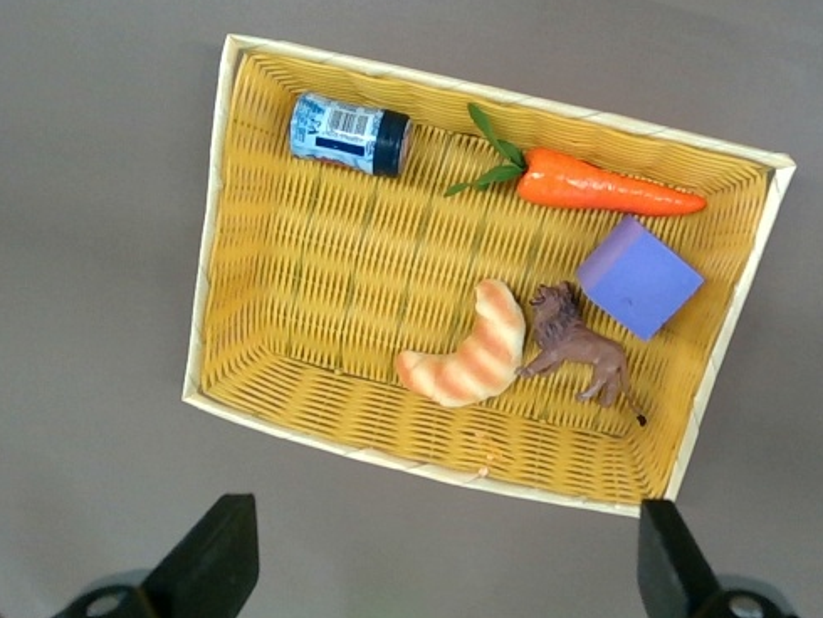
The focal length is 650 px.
[request] how wide would u say the yellow basket at (335,269) is
1. 0.108 m 2. 0.202 m 3. 0.376 m
[reply] 3. 0.376 m
